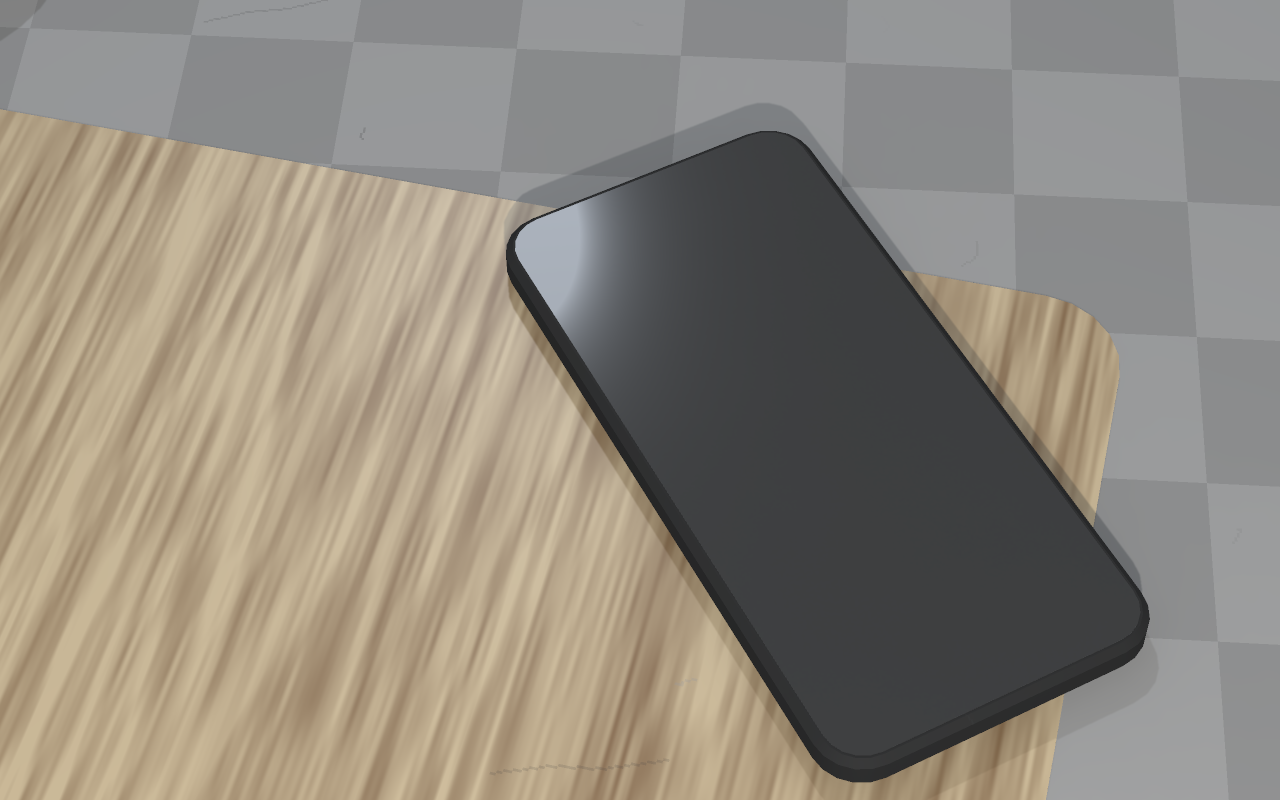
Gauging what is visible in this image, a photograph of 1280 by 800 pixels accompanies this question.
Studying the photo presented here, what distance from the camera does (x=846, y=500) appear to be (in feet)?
1.773

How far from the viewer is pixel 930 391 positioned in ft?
1.825

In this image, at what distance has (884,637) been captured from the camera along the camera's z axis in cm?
52.1

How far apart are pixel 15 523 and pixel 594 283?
0.127m

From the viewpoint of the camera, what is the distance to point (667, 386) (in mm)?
558

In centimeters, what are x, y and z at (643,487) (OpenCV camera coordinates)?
(0.1, 1.7, 54.9)

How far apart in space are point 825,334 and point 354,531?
0.104 metres

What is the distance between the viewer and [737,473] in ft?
1.786

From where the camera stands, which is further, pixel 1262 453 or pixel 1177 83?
pixel 1177 83

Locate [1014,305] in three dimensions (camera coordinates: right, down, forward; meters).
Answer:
(0.079, -0.020, 0.580)

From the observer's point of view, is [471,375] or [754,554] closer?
[754,554]

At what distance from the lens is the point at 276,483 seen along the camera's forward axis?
0.554 m

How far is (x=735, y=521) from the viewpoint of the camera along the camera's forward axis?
0.538 m

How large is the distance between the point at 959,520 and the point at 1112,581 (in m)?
0.032

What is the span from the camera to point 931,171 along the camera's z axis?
603mm

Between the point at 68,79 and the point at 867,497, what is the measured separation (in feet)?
0.698
